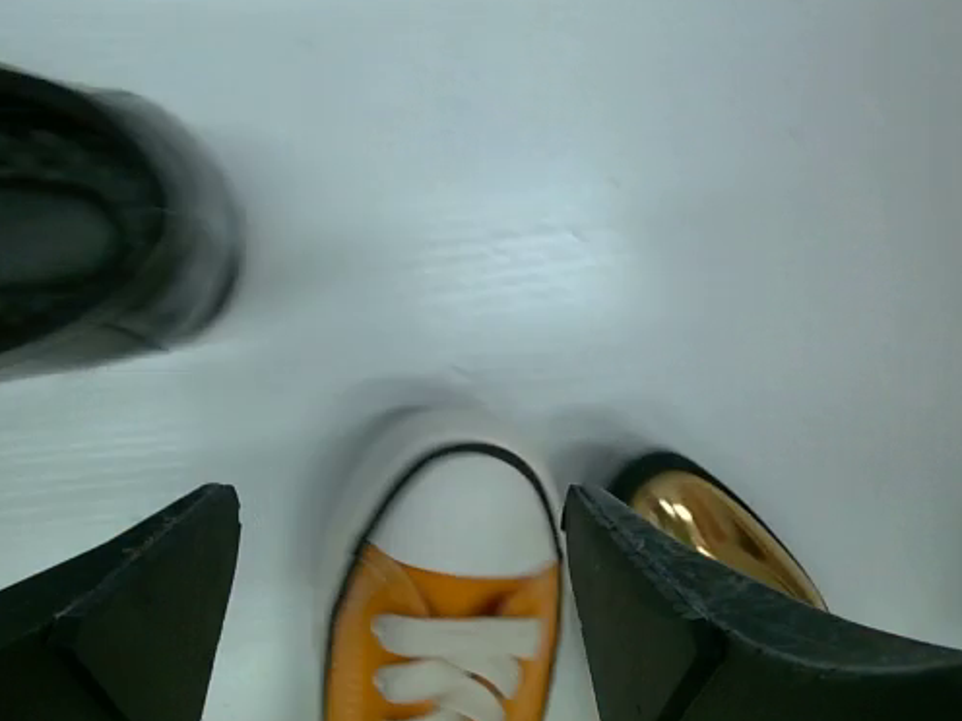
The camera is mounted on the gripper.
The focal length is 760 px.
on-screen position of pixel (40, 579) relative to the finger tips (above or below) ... below
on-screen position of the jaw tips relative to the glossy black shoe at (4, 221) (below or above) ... below
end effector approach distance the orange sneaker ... 2.6 centimetres
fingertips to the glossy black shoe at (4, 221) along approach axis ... 9.1 centimetres
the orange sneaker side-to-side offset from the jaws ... right by 1.1 centimetres
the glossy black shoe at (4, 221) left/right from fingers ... left by 11.1 centimetres
